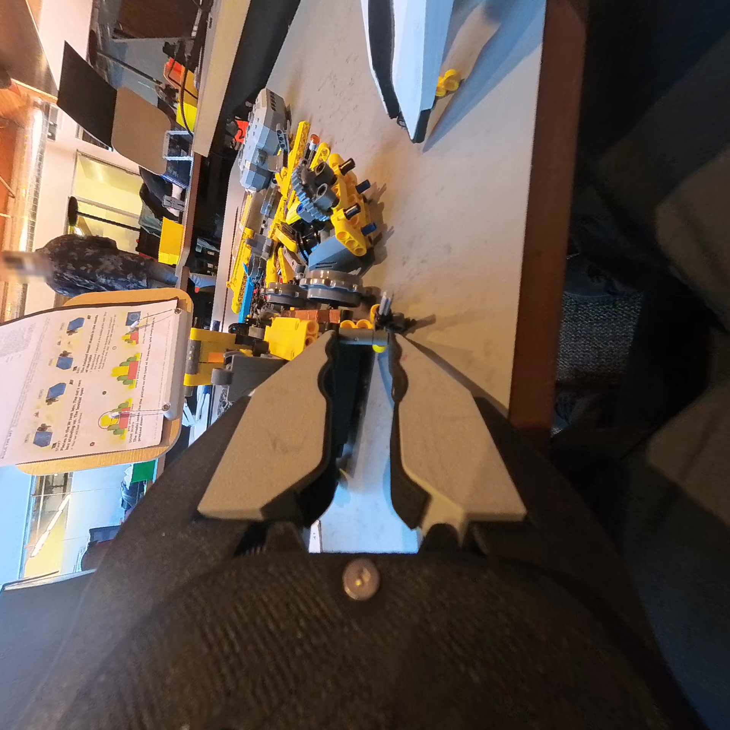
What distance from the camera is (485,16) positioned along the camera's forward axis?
13.3 centimetres

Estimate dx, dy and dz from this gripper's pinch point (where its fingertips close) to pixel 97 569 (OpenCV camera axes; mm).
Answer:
(-47, 51, -98)

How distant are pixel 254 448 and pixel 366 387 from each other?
0.10 metres

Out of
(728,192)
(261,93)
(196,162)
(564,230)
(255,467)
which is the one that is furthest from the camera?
(196,162)

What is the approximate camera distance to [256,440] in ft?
0.26

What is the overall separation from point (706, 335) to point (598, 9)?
219 millimetres

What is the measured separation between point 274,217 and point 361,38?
0.17 meters

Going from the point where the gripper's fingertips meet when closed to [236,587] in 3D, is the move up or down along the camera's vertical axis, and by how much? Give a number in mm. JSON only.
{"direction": "down", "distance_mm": 50}

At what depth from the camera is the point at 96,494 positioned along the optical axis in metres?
4.03

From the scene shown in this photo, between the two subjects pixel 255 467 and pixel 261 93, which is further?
pixel 261 93

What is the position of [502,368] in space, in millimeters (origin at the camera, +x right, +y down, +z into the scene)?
(49, 1, 109)

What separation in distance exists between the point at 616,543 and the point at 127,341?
70.9cm

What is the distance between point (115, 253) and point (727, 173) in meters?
3.75

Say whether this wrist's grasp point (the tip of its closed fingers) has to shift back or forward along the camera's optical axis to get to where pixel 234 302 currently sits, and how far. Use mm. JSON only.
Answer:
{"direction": "forward", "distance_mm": 279}

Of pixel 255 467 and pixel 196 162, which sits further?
pixel 196 162

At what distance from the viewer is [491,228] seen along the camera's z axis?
0.12 metres

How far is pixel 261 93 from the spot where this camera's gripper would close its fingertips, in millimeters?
380

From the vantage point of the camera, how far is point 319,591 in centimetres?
4.8

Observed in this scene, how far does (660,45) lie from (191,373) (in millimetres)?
322

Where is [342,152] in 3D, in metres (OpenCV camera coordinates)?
(-0.017, -0.164, 0.236)

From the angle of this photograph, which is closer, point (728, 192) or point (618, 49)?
point (728, 192)

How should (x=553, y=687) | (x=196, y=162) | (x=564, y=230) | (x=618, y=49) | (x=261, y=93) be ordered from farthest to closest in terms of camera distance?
(x=196, y=162) → (x=261, y=93) → (x=618, y=49) → (x=564, y=230) → (x=553, y=687)

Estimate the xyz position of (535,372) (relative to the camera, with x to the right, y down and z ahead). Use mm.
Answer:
(61, 3, 110)

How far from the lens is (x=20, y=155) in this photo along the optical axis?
15.643ft

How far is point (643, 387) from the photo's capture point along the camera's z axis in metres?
0.26

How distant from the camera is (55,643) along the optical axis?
0.940 ft

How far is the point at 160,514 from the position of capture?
6.3 cm
